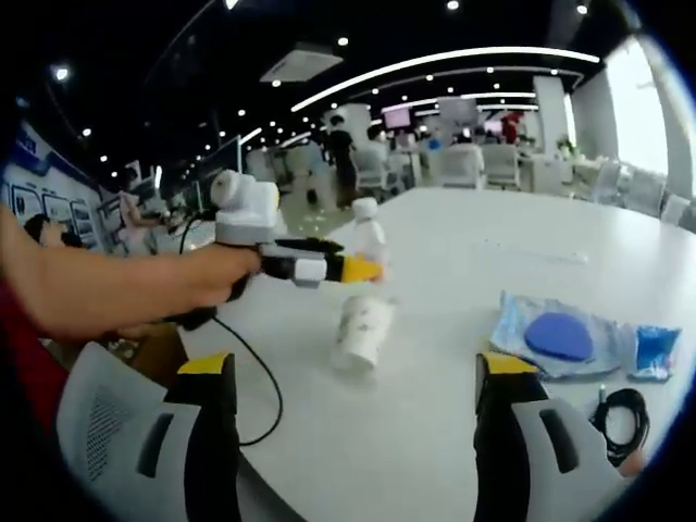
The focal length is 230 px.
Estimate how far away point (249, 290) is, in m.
0.52
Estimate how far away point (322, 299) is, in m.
0.43
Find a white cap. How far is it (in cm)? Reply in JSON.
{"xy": [365, 206], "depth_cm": 29.9}
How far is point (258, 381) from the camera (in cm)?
27.1
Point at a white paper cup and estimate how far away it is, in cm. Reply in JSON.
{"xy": [365, 314], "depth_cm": 27.3}
